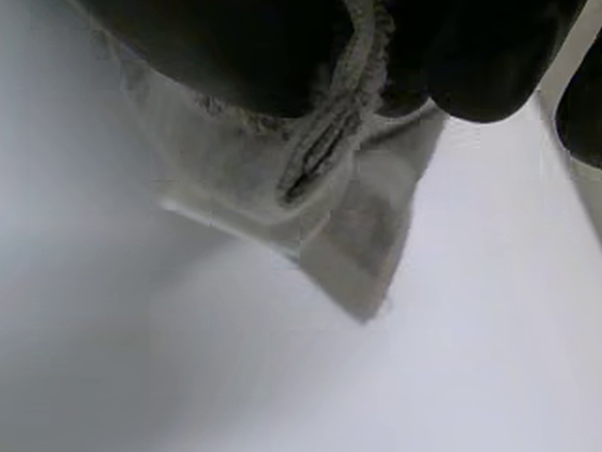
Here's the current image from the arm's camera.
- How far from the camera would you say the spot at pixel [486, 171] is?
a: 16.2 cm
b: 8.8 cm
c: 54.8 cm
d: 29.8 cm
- c
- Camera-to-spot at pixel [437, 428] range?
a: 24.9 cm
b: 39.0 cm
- b
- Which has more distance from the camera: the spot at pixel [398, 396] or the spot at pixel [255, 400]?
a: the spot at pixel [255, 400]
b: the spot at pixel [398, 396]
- b
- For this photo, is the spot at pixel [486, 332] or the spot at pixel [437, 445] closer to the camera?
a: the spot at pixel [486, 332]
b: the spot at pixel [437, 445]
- b
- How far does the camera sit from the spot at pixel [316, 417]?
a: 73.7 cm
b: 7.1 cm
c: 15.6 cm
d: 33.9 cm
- d
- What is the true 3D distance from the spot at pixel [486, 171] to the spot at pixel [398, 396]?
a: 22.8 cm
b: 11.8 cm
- a
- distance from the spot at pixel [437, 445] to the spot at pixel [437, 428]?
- 1.0 cm
